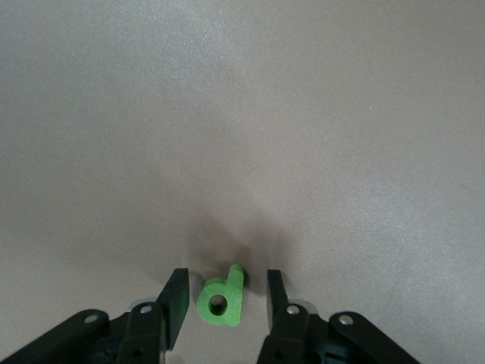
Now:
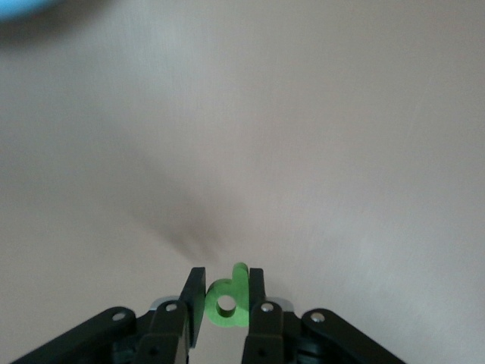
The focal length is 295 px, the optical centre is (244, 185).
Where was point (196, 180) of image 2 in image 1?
[235, 37]
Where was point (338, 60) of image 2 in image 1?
out of view
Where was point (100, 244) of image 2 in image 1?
[111, 129]
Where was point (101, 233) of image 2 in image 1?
[112, 114]
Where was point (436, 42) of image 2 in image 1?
out of view
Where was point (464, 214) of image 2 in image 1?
out of view
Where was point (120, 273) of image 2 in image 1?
[136, 168]
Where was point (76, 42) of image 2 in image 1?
out of view
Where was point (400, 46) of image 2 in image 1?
out of view
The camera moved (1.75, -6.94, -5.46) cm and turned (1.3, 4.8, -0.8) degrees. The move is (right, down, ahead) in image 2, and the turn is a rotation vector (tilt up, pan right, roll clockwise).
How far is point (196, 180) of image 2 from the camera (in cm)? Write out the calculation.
Same point in image 1: (235, 37)
Lens distortion: small
Without the rotation = (235, 37) rotated by (-1.3, -4.8, 0.8) degrees = (212, 44)
Parallax in y = 44 − 180 = -136 px
Pixels from centre = 44 − 185 = -141 px
Depth = (focal length × move down − pixels from centre × move ahead) / parallax = (295 × (-6.94) − (-141) × (-5.46)) / (-136) = (-2047.3 − 769.86) / (-136) = -2817.16 / (-136) = 20.7 cm
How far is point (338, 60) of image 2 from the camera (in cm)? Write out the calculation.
Same point in image 1: out of view, so can't triangulate
Depth ≈ 20.2 cm
